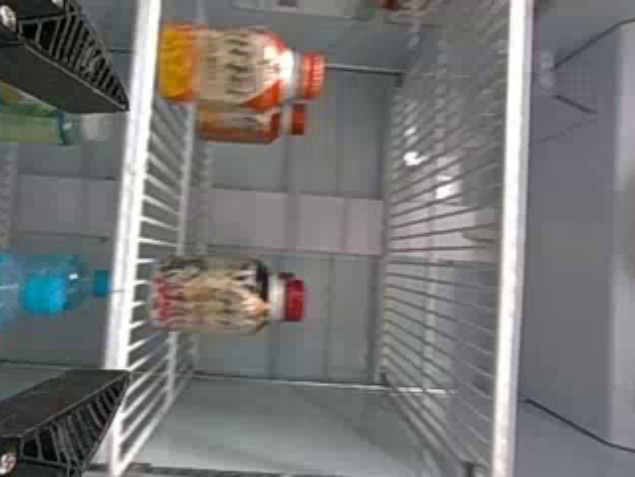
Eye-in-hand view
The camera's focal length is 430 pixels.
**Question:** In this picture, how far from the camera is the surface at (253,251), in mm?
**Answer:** Around 664 mm.

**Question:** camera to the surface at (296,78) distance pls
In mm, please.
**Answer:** Depth: 349 mm.

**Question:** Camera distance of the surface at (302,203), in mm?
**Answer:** Around 666 mm.

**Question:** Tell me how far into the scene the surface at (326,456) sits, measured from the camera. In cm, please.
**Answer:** Its depth is about 40.4 cm.

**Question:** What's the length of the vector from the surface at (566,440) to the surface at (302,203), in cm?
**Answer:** Roughly 44.3 cm in a straight line.

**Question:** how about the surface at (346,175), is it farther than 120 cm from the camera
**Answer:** Nope

